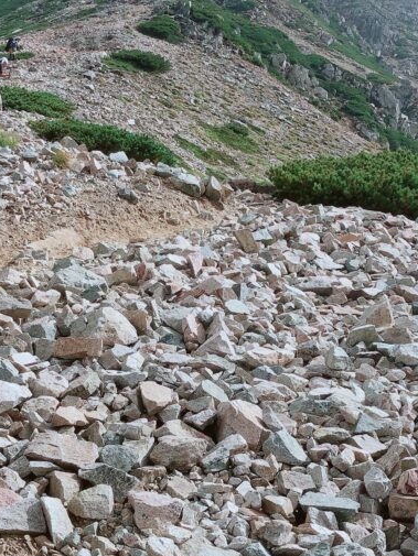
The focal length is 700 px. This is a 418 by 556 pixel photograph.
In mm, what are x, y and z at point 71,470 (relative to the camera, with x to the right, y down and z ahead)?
(-898, 1254, 4403)

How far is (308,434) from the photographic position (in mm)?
5260

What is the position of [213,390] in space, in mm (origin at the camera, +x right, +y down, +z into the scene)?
(36, 900, 5557)

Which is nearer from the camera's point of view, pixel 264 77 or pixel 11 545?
pixel 11 545

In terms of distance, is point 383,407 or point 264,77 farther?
point 264,77

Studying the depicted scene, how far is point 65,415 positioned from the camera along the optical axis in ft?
16.1

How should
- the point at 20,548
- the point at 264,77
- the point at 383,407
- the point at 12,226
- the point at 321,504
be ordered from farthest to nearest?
the point at 264,77 > the point at 12,226 > the point at 383,407 > the point at 321,504 > the point at 20,548

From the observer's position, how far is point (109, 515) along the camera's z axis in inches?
160

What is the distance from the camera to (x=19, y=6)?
71.0m

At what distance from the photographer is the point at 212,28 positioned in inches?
2094

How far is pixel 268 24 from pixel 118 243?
64307 millimetres

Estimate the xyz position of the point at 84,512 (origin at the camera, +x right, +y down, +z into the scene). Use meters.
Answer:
(-0.75, 1.41, 4.03)

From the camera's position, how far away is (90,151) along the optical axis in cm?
1480

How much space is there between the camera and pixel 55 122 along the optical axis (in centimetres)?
1580

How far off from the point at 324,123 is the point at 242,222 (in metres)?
36.7

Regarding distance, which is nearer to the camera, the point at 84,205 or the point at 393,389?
the point at 393,389

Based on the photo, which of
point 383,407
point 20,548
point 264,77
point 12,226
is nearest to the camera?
point 20,548

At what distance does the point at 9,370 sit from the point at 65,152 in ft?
27.9

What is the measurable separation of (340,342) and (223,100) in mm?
34830

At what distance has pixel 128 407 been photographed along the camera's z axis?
210 inches

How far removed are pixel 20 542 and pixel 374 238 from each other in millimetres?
9141

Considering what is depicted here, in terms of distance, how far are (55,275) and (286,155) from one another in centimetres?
2839

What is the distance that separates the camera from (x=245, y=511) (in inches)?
169
